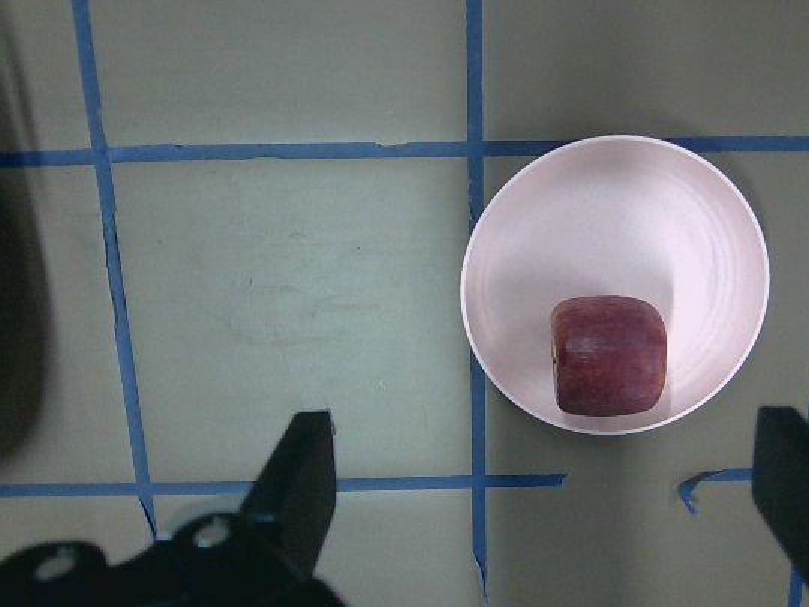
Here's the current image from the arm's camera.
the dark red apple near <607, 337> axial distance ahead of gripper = 0.237 metres
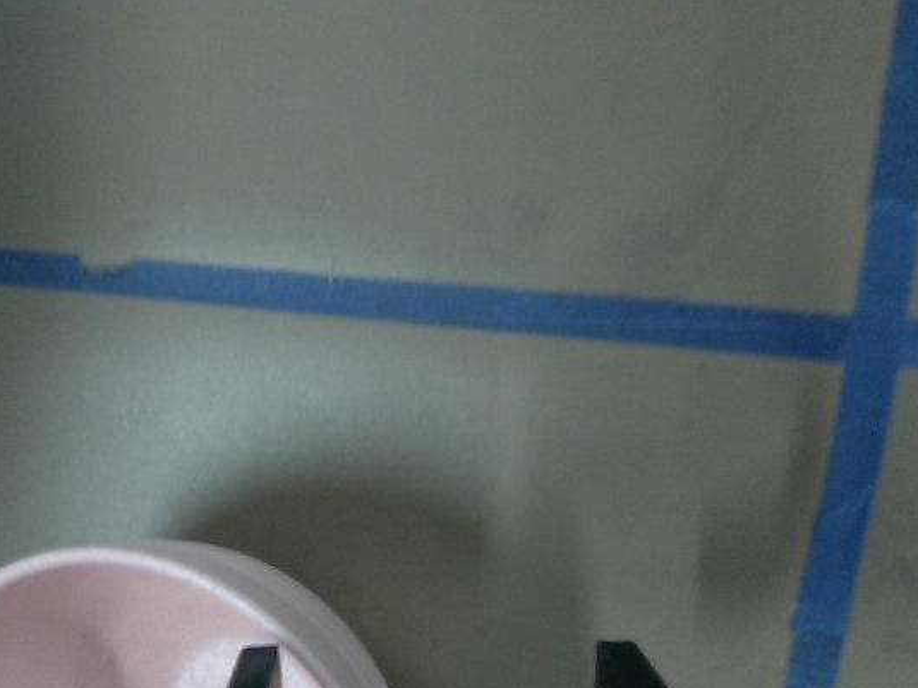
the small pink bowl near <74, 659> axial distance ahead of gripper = 0.048 metres
